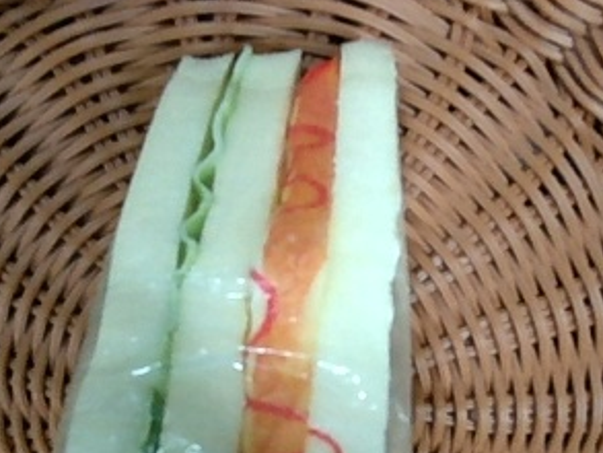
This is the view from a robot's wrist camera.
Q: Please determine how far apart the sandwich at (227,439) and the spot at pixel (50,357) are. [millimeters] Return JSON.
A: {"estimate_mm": 100}
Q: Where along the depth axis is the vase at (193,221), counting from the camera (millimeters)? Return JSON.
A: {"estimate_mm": null}
